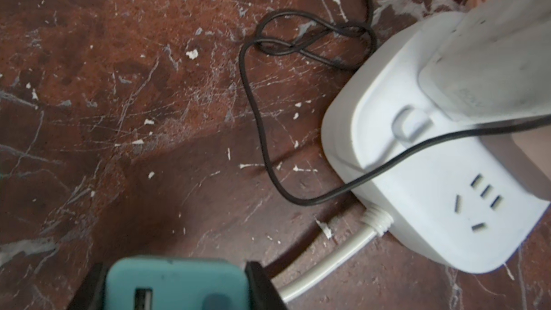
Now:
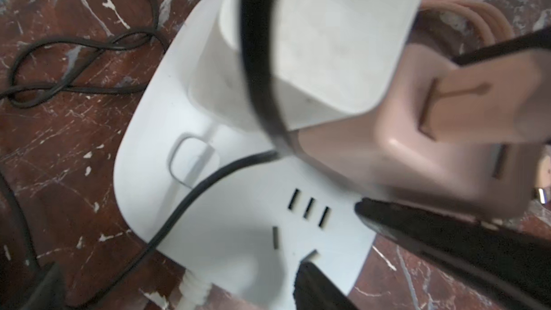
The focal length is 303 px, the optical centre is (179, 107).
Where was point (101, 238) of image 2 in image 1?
[295, 168]
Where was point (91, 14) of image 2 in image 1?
[322, 3]
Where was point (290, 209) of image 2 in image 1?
[472, 187]
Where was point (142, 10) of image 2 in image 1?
[359, 11]
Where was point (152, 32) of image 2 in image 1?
[367, 29]
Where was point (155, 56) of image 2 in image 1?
[362, 49]
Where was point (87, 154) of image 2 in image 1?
[298, 104]
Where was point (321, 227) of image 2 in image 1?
[492, 208]
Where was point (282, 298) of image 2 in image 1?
[451, 250]
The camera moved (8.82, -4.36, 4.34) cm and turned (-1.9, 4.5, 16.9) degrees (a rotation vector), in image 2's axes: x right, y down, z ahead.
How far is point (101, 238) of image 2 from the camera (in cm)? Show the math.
Same point in image 1: (295, 168)
Lens distortion: small, but non-square pixels can throw off triangulation
Depth ≈ 12.7 cm
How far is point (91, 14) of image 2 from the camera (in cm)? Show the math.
Same point in image 1: (322, 3)
Lens distortion: small, but non-square pixels can throw off triangulation
Depth ≈ 13.6 cm
